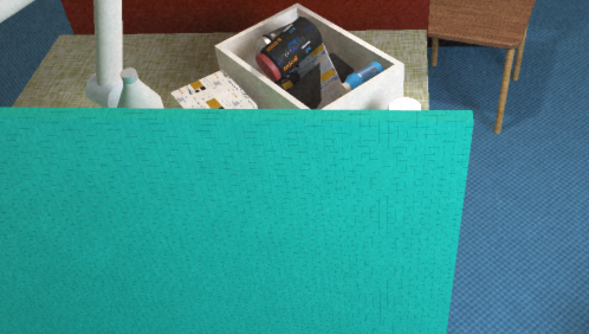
> Report the depth value at the surface at (283, 87). Answer in metres.
Approximately 1.51 metres.
> How far is the bottle at (360, 77) from me, looking through this camera, in metres?
It's roughly 1.43 metres from the lens.
> Estimate how far from the lens the jar at (289, 49) is. Answer in metres.
1.46 metres, roughly.
> distance camera the surface at (245, 70)
Answer in metres.
Roughly 1.49 metres.
> Quick one: the surface at (334, 36) or the surface at (545, 304), which is farther out from the camera?
I'd go with the surface at (545, 304).
